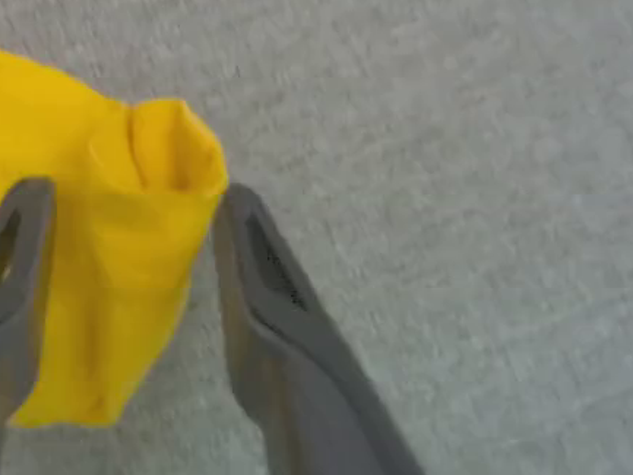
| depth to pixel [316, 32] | 5.4 inches |
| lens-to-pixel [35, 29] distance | 4.9 inches |
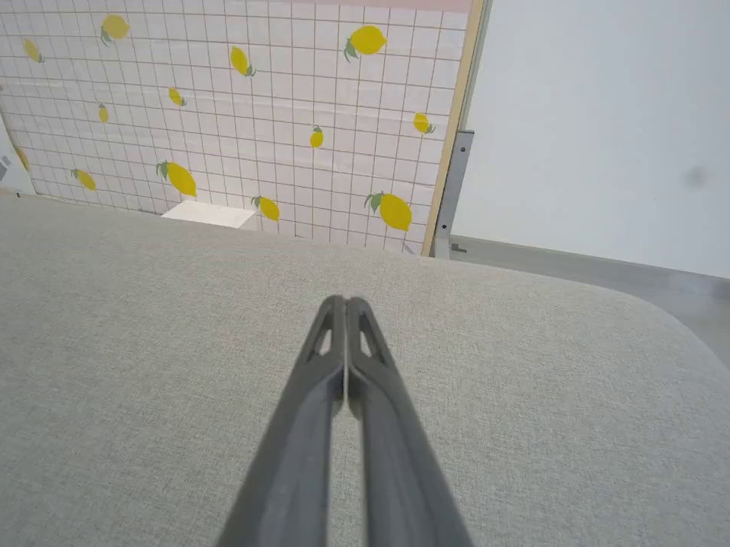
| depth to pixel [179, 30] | 31.0 inches |
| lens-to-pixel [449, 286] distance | 16.1 inches |
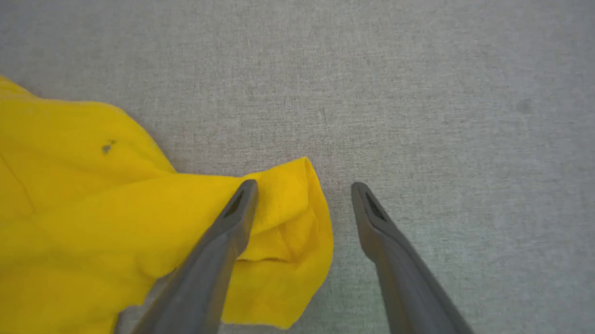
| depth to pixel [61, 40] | 5.6 inches |
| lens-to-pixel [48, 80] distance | 5.3 inches |
